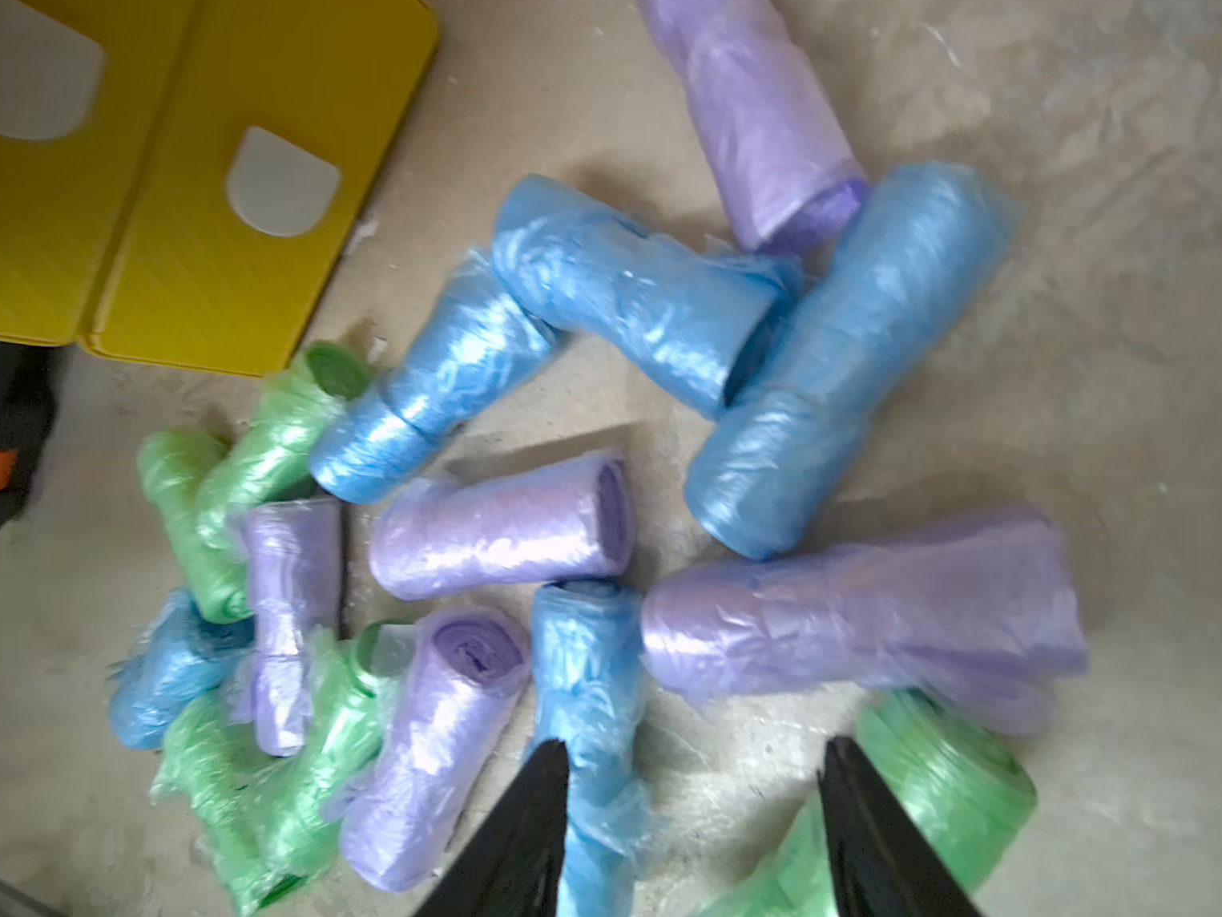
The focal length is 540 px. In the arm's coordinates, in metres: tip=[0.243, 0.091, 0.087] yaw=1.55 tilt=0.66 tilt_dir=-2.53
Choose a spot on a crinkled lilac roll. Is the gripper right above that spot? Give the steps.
Crinkled lilac roll: pixel (859, 625)
Where the gripper would land: (776, 678)
Offset right in the image ≈ 0.022 m
Offset up in the image ≈ 0.014 m
Image right, in the arm's axes = (cos(yaw), sin(yaw)) = (cos(1.55), sin(1.55)) = (0.021, 1.000)
Image up, in the arm's axes = (-sin(yaw), cos(yaw)) = (-1.000, 0.021)
Move = offset right × image right + offset up × image up = 0.022 × (0.021, 1.000) + 0.014 × (-1.000, 0.021) = (-0.014, 0.022) m
Target = tip + move = (0.243, 0.091) + (-0.014, 0.022) = (0.229, 0.113) m
Distance to move = √((-0.014)² + 0.022²) = 0.026 m
Lined up (within 0.02 m)? 0.026 ≥ 0.02, so no
